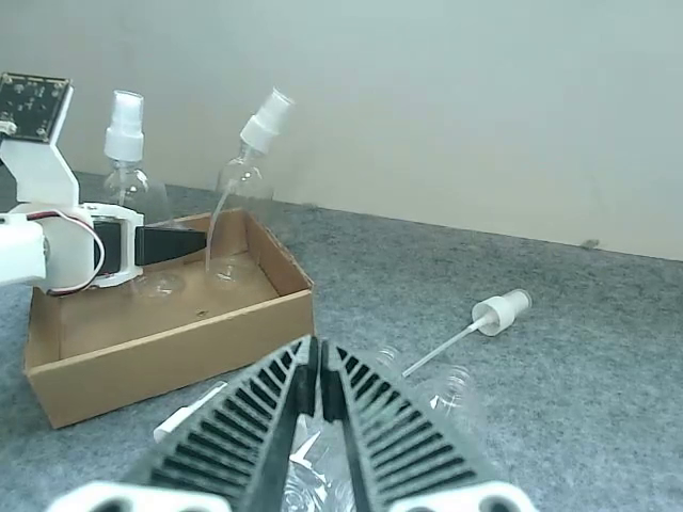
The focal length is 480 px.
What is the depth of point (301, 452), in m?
0.24
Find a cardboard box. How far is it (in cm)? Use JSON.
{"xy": [133, 331], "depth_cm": 32.5}
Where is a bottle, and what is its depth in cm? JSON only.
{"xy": [242, 187], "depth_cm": 37.1}
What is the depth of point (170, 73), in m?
0.50
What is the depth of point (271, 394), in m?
0.10
